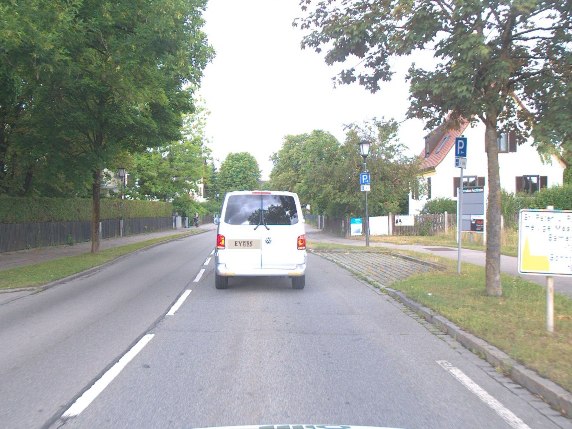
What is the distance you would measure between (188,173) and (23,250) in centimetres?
2729

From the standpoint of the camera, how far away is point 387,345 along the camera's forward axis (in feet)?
22.5

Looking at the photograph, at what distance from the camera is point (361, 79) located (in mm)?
11123

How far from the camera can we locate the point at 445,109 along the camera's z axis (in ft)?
34.1

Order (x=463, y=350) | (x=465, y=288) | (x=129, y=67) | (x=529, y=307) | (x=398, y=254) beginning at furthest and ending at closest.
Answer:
1. (x=398, y=254)
2. (x=129, y=67)
3. (x=465, y=288)
4. (x=529, y=307)
5. (x=463, y=350)

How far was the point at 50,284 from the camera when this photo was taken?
13115mm

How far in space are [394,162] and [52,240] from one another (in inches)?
684

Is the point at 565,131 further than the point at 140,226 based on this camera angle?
No

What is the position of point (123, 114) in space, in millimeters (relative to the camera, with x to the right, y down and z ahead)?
(-5374, -3131, 18927)

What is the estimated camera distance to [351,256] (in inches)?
804

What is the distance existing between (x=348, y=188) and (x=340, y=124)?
129 inches

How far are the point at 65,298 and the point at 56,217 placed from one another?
16087mm

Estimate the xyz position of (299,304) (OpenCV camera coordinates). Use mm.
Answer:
(233, 1501, 10155)

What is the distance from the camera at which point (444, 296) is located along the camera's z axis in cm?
987

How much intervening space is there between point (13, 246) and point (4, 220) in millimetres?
1108

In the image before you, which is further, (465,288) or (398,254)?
(398,254)

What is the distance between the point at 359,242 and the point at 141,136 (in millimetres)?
11934

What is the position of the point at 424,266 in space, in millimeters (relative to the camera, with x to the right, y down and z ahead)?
(3781, 1359, 15845)

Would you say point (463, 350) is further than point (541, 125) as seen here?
No

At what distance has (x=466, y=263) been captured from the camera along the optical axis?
1521cm

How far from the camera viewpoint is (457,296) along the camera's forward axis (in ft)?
31.9

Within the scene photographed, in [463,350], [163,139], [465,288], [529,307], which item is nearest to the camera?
[463,350]

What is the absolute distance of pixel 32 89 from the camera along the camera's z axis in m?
20.1
